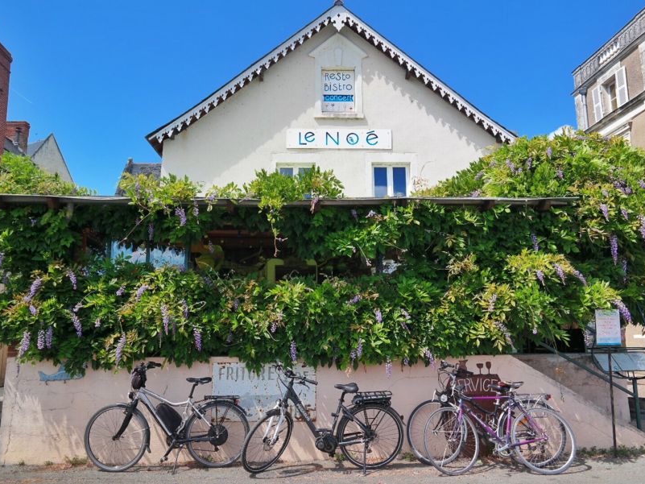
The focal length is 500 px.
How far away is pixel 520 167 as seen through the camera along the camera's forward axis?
710 centimetres

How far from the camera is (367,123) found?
11998 mm

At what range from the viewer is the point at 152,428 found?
242 inches

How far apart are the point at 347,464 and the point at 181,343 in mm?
2540

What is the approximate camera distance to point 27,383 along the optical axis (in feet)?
20.2

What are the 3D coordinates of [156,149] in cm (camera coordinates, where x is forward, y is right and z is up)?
(1198, -400, 223)

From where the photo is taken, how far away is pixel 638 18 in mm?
17258

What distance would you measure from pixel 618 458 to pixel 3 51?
17882mm

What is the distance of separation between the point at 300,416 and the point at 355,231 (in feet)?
8.10

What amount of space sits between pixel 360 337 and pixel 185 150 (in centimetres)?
733

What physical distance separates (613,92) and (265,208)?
1816 cm

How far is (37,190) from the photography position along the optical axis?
6.19 metres

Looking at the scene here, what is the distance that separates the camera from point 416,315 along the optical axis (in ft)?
21.1

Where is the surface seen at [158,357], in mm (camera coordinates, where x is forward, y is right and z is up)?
(6311, -2089, -1463)

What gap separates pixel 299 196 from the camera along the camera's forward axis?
6.45 meters

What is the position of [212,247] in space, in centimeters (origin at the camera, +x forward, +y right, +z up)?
(749, -165, -8)

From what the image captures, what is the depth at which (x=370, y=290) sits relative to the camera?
6.39 m

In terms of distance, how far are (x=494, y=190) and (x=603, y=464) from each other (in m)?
3.70

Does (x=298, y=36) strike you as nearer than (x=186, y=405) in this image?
No

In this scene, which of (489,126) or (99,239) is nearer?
(99,239)

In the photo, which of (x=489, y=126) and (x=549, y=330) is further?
(x=489, y=126)
